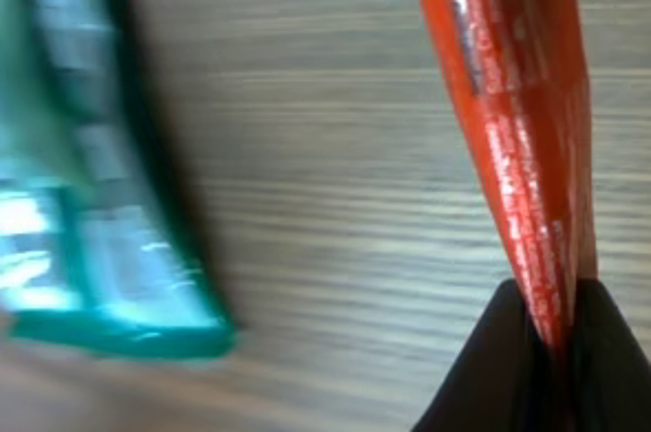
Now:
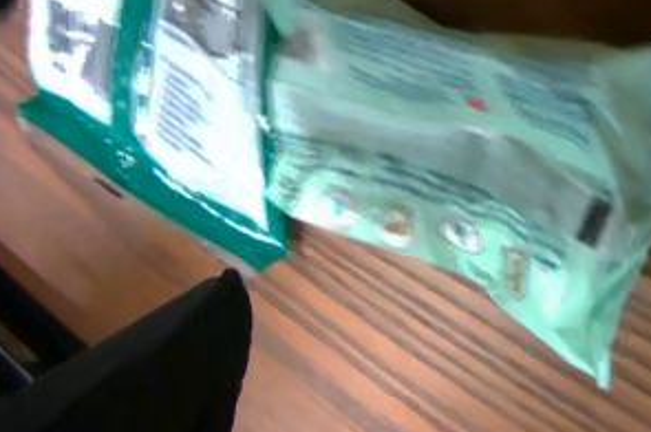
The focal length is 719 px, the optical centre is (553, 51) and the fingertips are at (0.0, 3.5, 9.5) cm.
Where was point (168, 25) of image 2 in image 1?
[91, 212]
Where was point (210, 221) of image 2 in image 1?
[175, 342]
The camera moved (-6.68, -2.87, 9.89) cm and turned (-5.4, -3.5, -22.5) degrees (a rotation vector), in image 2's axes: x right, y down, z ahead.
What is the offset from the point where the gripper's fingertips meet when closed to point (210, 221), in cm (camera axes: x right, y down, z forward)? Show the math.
Match in image 1: (175, 342)
Lens distortion: small
Corrected for the turn = (175, 342) rotated by (5.4, 3.5, 22.5) degrees = (172, 112)
Parallax in y = 112 - 221 = -109 px
Pixels from centre = 112 - 51 = 61 px
Depth = (focal length · move down - pixels from centre · move ahead) / parallax = (719 · (-2.87) - 61 · 9.89) / (-109) = (-2063.53 - 603.29) / (-109) = -2666.82 / (-109) = 24.5 cm
Right of the camera = (x - centre x) · depth / focal length = (210 - 553) · 24.5 / 719 = -11.7 cm
Down from the camera = (y - centre y) · depth / focal length = (221 - 51) · 24.5 / 719 = 5.8 cm
Offset = (right, down, depth) - fingertips = (-11.7, 5.8, 24.5) - (0.0, 3.5, 9.5) = (-11.7, 2.3, 15.0) cm
Would the fingertips close on that exact spot? no
